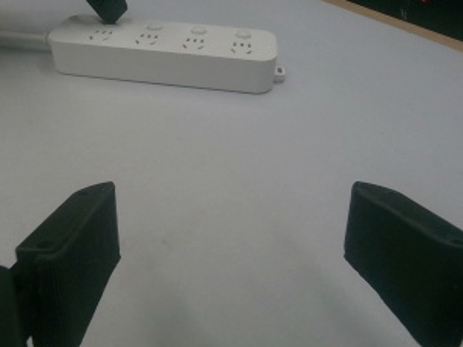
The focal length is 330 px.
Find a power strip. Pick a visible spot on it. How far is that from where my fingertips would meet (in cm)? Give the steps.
Where the fingertips would meet: pixel (222, 200), depth ≈ 11.2 cm
Power strip: pixel (167, 46), depth ≈ 28.5 cm
Forward = object depth − fingertip depth = 28.5 − 11.2 = 17.3 cm
Right of the fingertips ≈ -3.3 cm
Down from the fingertips ≈ -12.1 cm
Total distance = √(forward² + right² + down²) = √(17.3² + (-3.3)² + (-12.1)²) = 21.4 cm
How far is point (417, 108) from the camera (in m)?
0.294
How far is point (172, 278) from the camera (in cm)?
16.6
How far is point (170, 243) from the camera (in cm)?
18.1
